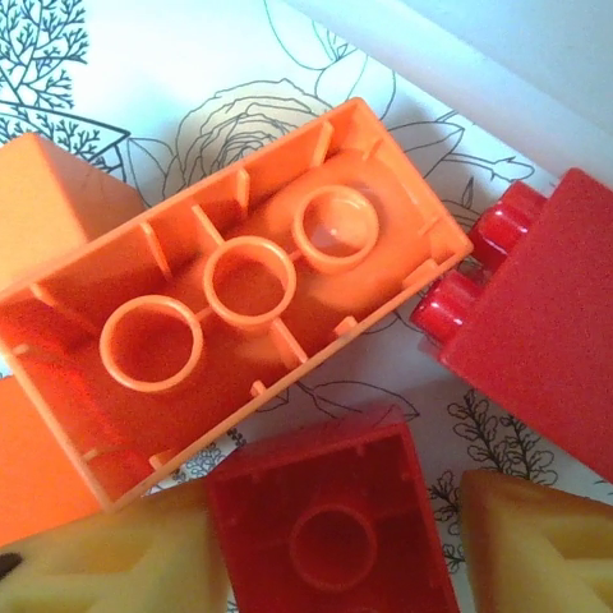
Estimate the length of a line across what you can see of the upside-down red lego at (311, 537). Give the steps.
True size ≈ 3.2 cm
Endpoints: (226, 561), (429, 506)
Apparent size = √((429 - 226)² + (561 - 506)²) = 210 px
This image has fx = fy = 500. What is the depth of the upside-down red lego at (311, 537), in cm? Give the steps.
Depth = focal length · true size / apparent size = 500 · 3.2 / 210 = 7.6 cm
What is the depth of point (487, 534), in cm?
7.9
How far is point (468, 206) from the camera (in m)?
0.10
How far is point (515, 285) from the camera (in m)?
0.07
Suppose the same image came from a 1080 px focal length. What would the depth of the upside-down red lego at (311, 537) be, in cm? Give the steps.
Depth = focal length · true size / apparent size = 1080 · 3.2 / 210 = 16.5 cm
